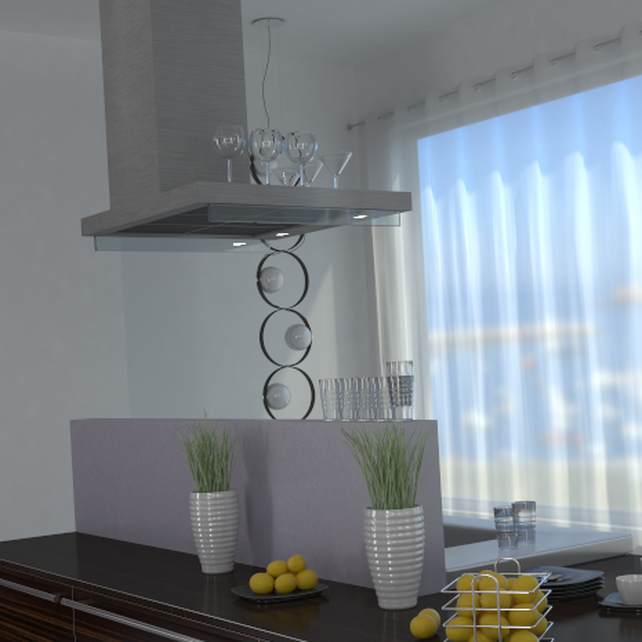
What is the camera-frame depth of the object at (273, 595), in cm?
326.4
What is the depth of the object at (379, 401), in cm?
330.1
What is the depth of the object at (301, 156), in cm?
451.7
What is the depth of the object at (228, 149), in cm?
433.4
